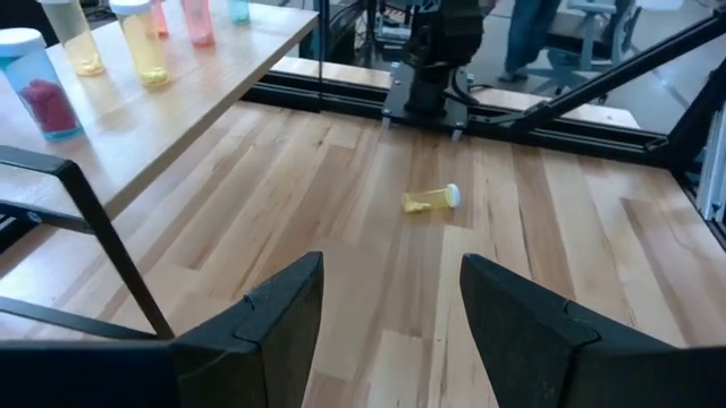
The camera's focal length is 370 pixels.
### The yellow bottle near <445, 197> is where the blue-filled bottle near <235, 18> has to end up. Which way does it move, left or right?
Right

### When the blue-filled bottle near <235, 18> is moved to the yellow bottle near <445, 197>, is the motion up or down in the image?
Down

